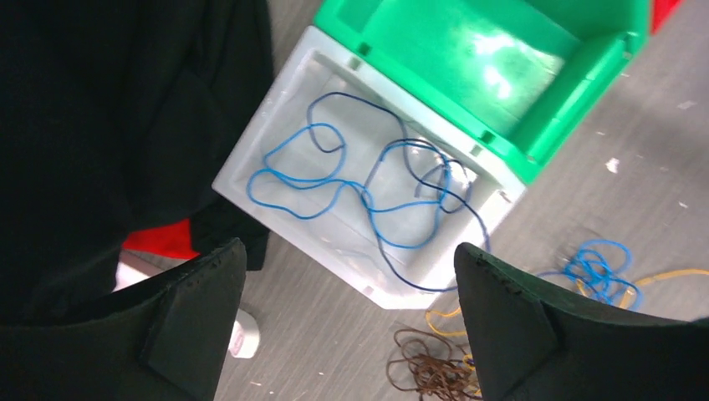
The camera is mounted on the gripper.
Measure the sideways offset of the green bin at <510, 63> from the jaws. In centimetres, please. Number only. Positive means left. -12.1
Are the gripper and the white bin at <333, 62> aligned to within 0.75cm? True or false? false
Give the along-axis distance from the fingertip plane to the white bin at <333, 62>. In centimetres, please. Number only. 12.0
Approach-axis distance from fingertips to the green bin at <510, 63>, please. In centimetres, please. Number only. 17.4
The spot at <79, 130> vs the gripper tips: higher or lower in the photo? higher
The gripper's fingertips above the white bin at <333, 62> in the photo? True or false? false
